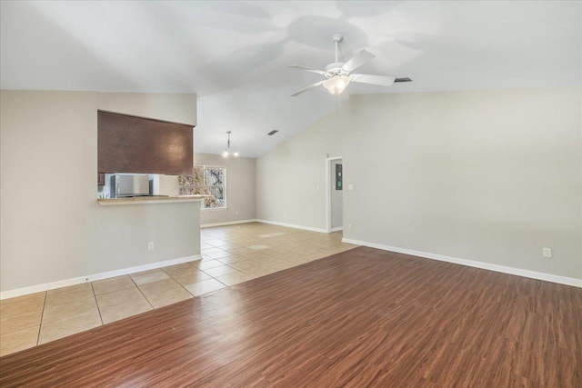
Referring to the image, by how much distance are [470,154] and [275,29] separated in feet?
12.2

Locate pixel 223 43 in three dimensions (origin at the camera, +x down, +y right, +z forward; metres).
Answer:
(-1.73, -0.78, 3.01)

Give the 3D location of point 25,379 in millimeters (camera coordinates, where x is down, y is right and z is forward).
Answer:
(1333, -1911, 1885)

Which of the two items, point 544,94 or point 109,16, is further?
point 544,94

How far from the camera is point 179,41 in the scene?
2863mm

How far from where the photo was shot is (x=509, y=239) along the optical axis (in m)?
4.07

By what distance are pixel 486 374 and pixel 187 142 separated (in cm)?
493

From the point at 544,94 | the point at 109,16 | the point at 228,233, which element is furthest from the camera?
the point at 228,233

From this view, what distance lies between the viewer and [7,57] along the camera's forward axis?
262 cm

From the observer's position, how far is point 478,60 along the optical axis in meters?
3.24

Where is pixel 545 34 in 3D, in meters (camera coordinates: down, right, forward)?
(-1.53, 2.45, 2.52)

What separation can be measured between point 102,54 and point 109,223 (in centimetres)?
230

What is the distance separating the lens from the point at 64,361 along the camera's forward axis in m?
2.08

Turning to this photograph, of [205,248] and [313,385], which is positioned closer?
[313,385]

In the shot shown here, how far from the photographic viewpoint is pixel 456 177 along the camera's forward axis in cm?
455

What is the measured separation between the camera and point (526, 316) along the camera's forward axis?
2.76 m

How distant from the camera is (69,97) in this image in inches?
141

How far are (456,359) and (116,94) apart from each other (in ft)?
16.9

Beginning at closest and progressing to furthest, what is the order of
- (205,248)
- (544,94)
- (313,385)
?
(313,385)
(544,94)
(205,248)

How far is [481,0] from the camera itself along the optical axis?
2.17 m

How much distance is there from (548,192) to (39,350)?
6.15 m

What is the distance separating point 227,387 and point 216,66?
11.9 feet

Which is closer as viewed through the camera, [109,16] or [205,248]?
[109,16]
